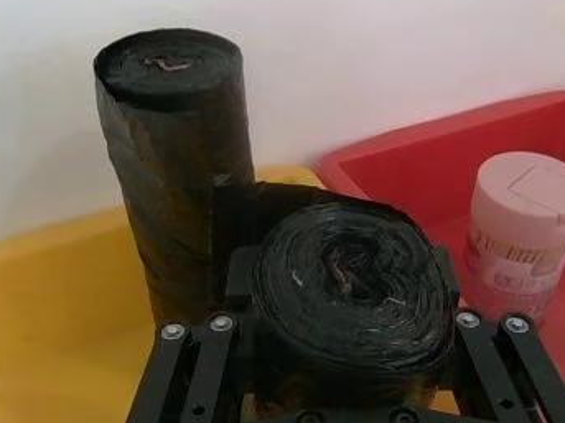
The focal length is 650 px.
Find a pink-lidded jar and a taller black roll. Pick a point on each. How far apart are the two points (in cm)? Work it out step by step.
Pink-lidded jar: at (529, 196), depth ≈ 29.8 cm
Taller black roll: at (170, 97), depth ≈ 19.2 cm
Gap across the image ≈ 14.3 cm
Depth gap = 29.8 - 19.2 = 10.6 cm
Straight-line distance = √(gap across the image² + depth gap²) = √(14.3² + 10.6²) = 17.8 cm
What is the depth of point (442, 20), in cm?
33.2
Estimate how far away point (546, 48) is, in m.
0.385
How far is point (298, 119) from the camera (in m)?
0.316
